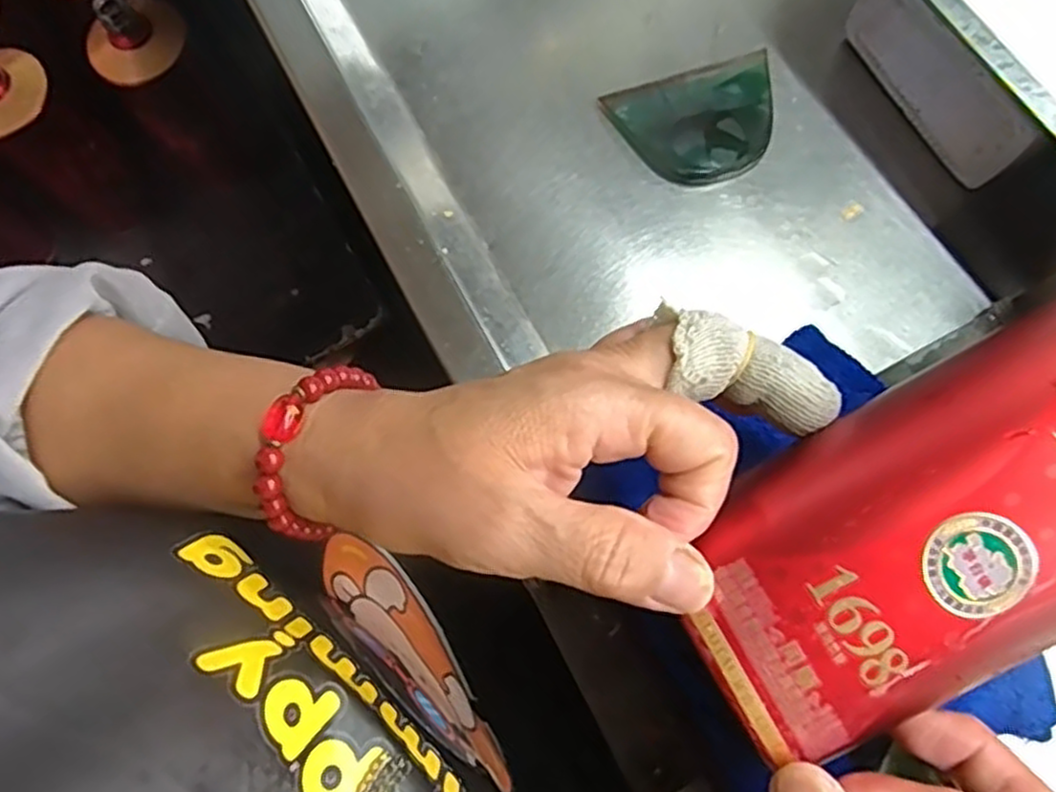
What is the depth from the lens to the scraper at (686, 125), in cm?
35.4
